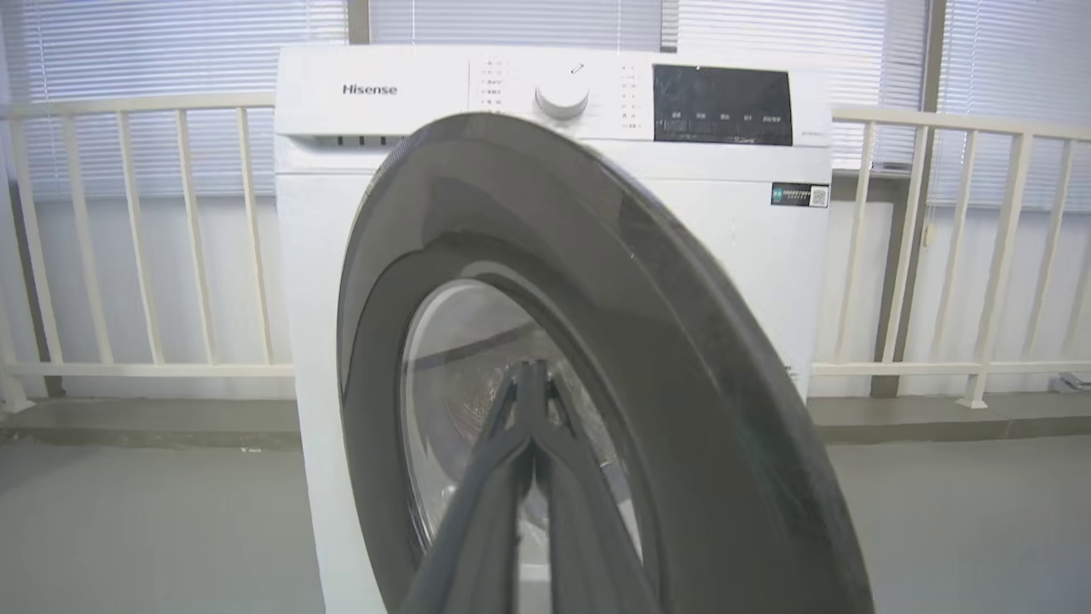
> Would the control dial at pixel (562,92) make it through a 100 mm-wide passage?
yep
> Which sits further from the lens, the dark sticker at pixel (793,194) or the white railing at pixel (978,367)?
the white railing
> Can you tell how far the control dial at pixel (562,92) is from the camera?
422 mm
